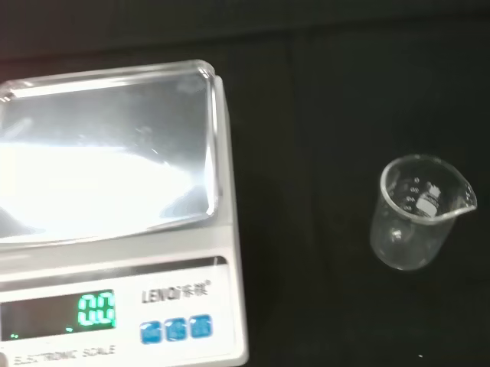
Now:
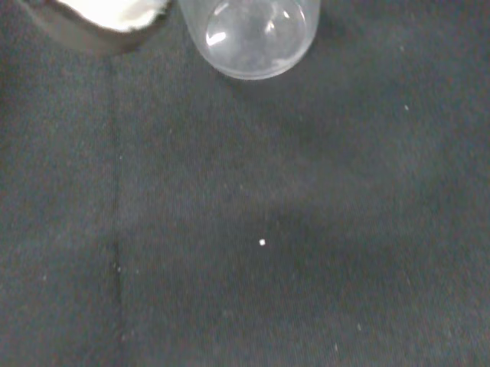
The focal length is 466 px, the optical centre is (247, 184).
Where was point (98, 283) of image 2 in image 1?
out of view
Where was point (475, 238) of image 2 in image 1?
out of view
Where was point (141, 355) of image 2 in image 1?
out of view
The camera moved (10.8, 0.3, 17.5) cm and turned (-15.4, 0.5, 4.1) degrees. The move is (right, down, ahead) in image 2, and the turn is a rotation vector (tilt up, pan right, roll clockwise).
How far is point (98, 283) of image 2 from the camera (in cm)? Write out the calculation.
Match in image 1: out of view, so can't triangulate
Depth by eye ≈ 15.7 cm
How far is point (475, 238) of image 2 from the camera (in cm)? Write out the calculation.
Match in image 1: out of view, so can't triangulate
Depth by eye ≈ 15.2 cm
